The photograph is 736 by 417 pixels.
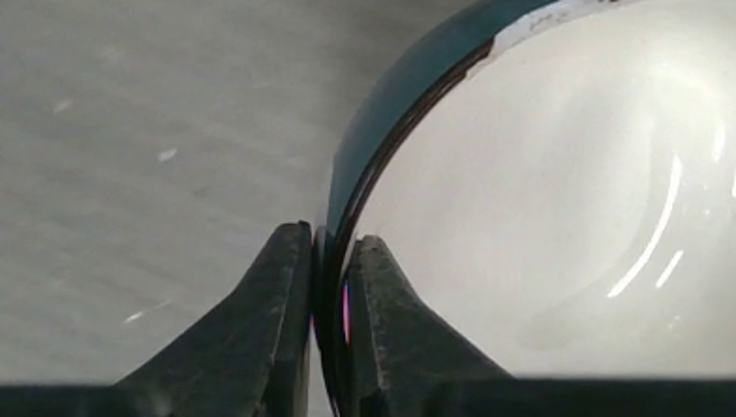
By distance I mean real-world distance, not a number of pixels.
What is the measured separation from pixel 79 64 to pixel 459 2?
11.1cm

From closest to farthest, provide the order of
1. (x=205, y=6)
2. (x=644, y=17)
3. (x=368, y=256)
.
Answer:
(x=368, y=256) < (x=644, y=17) < (x=205, y=6)

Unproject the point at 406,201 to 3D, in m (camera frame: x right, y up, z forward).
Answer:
(0.007, 0.001, 0.158)

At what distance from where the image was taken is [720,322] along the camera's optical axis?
0.559 feet

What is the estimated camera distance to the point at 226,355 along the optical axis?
89mm

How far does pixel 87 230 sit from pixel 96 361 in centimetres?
4.6

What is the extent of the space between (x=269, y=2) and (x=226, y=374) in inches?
6.28

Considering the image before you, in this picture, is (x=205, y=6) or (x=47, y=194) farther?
(x=47, y=194)

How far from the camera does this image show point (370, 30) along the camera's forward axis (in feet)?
0.736

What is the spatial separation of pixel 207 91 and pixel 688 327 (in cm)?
14.1

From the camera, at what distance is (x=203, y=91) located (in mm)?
233

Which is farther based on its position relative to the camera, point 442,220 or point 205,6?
point 205,6

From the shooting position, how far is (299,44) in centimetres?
22.7

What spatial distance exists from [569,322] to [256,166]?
10.6 centimetres

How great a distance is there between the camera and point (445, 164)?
160 millimetres

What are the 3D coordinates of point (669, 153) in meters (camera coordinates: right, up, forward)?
(0.061, 0.011, 0.165)

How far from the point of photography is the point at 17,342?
26.6 cm

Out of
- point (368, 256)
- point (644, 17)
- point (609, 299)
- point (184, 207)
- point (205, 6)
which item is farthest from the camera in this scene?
point (184, 207)

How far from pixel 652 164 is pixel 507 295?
40 millimetres

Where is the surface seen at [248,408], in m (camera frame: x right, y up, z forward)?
(-0.010, -0.017, 0.071)

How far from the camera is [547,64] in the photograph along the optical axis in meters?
0.158

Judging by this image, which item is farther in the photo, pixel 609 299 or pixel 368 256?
pixel 609 299

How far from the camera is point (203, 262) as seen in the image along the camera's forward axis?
252mm
